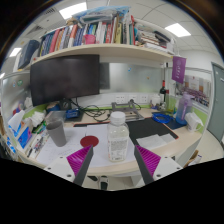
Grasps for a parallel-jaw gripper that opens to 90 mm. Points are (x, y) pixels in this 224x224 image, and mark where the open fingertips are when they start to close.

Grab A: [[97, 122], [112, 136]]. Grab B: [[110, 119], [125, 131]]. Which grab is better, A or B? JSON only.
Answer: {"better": "B", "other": "misses"}

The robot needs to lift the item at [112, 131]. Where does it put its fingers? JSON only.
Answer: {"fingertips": [[104, 125], [130, 126]]}

